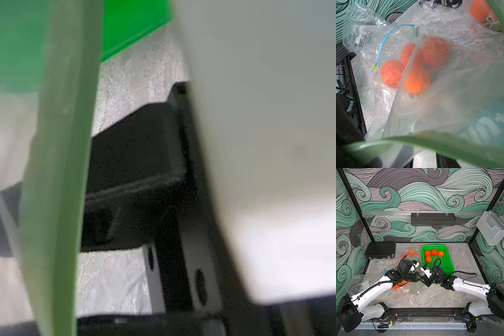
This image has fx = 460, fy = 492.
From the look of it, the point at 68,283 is 0.093 meters from the camera.
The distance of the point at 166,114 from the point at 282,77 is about 0.078 meters.
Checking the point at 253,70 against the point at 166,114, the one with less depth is the point at 253,70.
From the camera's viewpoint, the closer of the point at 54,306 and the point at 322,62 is the point at 322,62.
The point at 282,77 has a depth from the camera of 0.047 meters.
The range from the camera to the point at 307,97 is 0.046 meters.
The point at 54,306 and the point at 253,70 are 0.065 meters apart.
